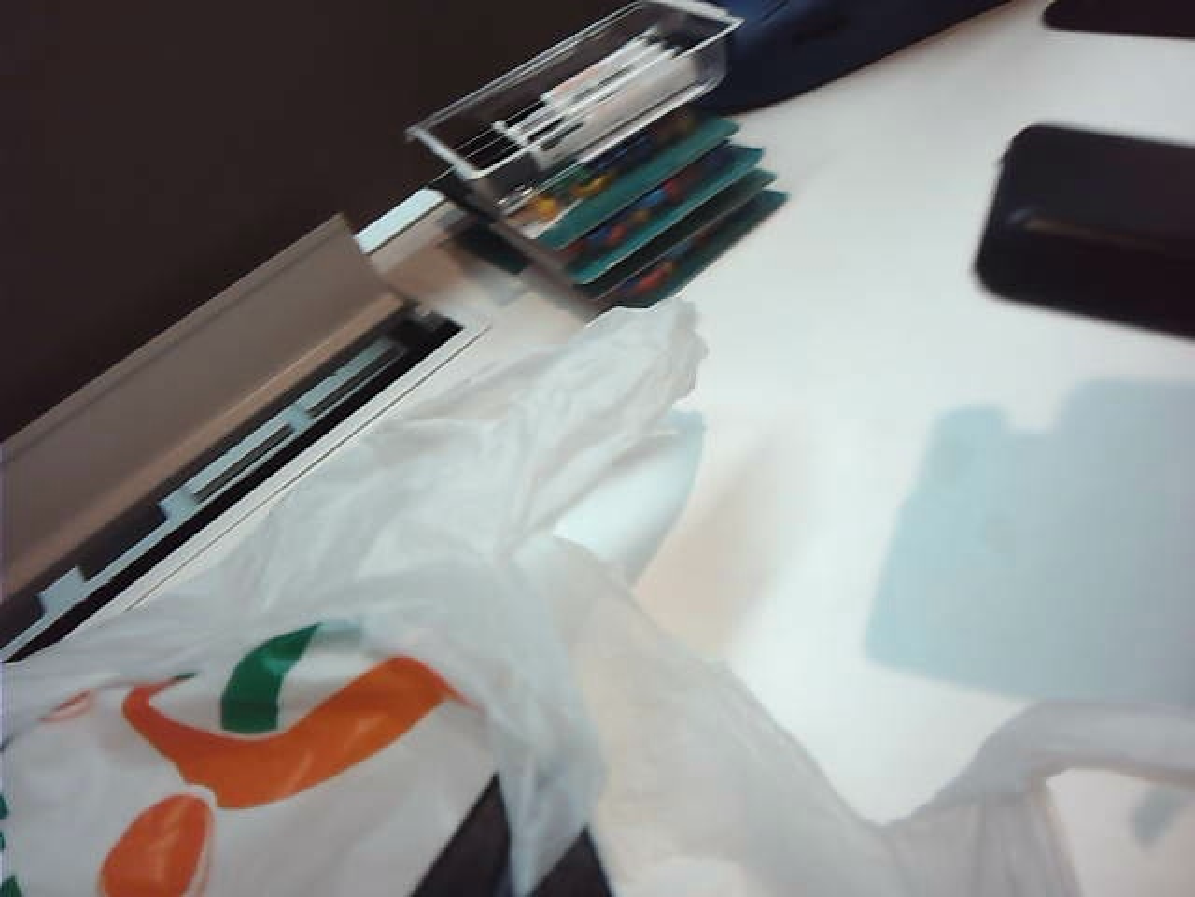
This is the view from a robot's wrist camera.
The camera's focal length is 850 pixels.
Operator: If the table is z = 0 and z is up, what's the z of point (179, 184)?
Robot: around 105mm
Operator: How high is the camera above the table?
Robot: around 268mm
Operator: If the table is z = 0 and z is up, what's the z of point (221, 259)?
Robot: around 57mm
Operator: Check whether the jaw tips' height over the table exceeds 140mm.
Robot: yes
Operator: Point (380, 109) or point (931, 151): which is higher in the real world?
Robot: point (380, 109)
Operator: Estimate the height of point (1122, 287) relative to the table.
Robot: around 157mm
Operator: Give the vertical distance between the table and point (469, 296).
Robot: around 0mm
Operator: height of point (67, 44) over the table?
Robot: around 188mm
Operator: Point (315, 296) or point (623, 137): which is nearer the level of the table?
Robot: point (315, 296)
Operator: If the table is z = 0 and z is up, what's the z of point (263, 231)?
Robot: around 57mm
